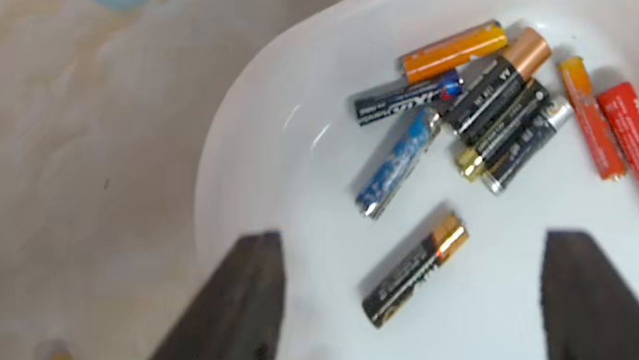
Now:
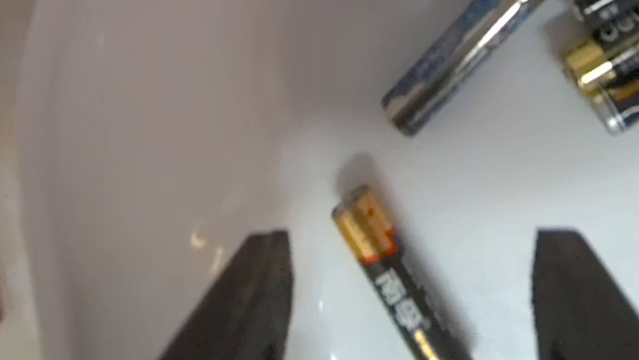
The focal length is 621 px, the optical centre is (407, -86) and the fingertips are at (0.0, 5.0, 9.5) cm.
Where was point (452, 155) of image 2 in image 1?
[406, 233]
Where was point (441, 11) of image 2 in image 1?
[385, 147]
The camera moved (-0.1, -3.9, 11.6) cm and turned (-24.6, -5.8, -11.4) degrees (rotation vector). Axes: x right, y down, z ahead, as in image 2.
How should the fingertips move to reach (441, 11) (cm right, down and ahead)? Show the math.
In image 1: (385, 147)
Lens distortion: small, but non-square pixels can throw off triangulation
Depth by eye ≈ 14.3 cm
Right of the camera = (x - centre x) · depth / focal length = (441 - 407) · 14.3 / 621 = 0.8 cm
Down from the camera = (y - centre y) · depth / focal length = (11 - (-86)) · 14.3 / 621 = 2.2 cm
Offset = (right, down, depth) - fingertips = (0.8, 2.2, 14.3) - (0.0, 5.0, 9.5) = (0.8, -2.8, 4.8) cm
Would closing now pinch that exact spot? no
